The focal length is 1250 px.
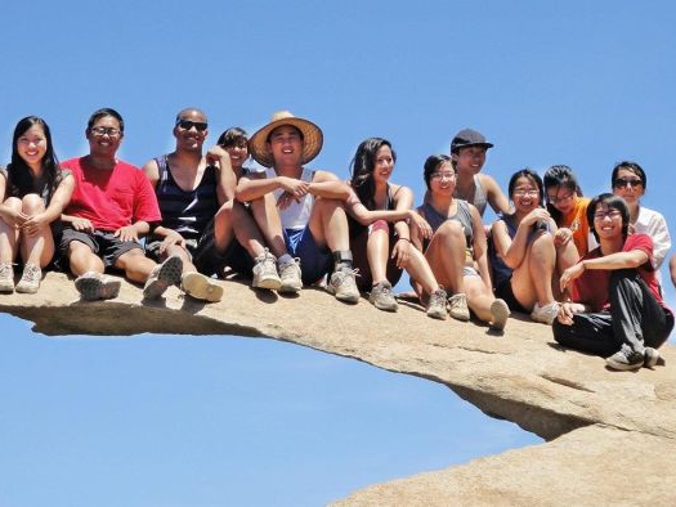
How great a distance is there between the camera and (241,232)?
29.5 feet

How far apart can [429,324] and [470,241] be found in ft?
2.71

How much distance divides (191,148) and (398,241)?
1778mm

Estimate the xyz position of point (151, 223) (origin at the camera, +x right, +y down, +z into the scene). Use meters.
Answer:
(-1.40, -0.23, 9.38)

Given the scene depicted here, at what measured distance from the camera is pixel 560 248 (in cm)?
937

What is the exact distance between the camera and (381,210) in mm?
9286

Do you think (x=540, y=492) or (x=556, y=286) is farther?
(x=556, y=286)

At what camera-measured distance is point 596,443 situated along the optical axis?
27.5 feet

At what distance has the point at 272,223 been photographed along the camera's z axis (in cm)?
898

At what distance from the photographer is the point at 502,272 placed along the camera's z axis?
980 centimetres

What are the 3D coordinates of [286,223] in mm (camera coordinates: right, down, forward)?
(-383, -225, 9264)

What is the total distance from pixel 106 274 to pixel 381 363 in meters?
2.07

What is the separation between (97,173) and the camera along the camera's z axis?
925 cm

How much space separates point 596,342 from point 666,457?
115 cm

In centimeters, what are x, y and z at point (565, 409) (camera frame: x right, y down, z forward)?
(159, 109, 865)

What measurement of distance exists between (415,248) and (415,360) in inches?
34.2

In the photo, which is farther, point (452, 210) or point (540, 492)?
point (452, 210)

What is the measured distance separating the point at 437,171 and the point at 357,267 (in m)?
0.94

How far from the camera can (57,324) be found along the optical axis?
29.5ft

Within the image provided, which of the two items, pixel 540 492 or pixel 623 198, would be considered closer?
pixel 540 492

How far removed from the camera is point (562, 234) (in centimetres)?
933
